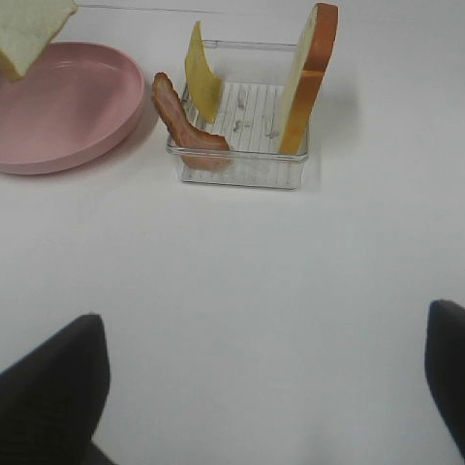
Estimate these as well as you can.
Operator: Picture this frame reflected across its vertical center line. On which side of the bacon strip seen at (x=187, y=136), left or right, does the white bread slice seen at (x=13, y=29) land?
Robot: Right
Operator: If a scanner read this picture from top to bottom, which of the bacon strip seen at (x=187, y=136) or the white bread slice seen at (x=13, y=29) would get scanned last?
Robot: The bacon strip
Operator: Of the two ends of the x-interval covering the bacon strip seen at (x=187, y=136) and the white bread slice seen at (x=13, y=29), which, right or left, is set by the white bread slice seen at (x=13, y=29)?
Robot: Left
